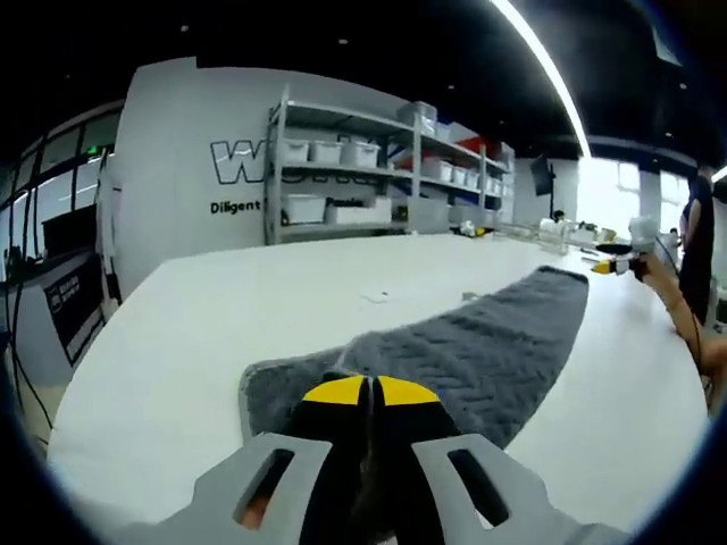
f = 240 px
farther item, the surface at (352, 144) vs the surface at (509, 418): The surface at (352, 144).
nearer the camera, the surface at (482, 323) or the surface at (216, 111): The surface at (482, 323).
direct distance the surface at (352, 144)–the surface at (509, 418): 2350 mm.
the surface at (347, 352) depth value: 226 mm.
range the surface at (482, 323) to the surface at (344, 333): 167 mm.
